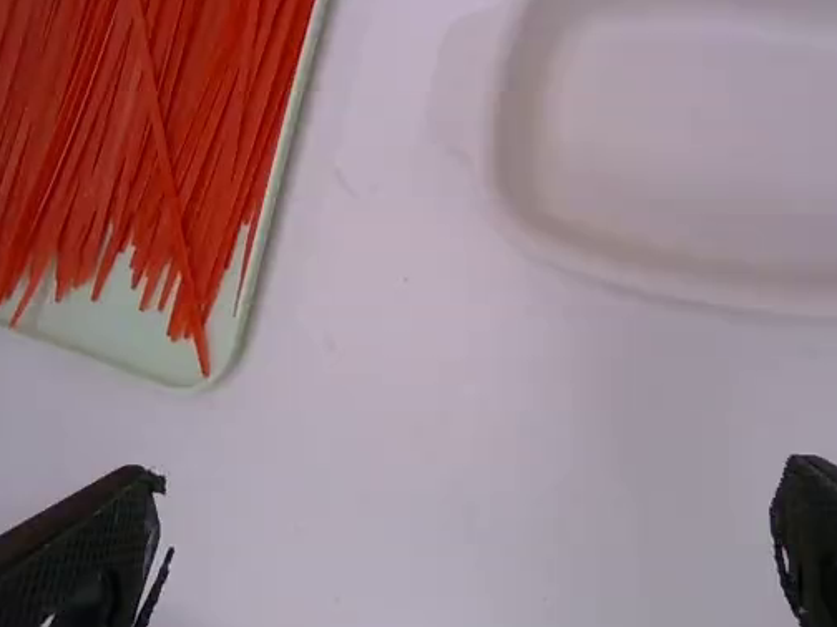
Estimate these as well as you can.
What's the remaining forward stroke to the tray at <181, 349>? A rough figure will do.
The tray at <181, 349> is 22cm ahead.
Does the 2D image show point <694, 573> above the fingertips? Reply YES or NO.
NO.
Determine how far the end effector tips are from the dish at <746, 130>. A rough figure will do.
Estimated at 24cm.
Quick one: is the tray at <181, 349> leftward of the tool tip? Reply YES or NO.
YES
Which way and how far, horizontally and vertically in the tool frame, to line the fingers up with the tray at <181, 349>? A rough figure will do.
It's 16cm to the left and 12cm down.
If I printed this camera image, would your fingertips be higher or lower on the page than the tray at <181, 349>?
The fingertips are lower in the camera image.
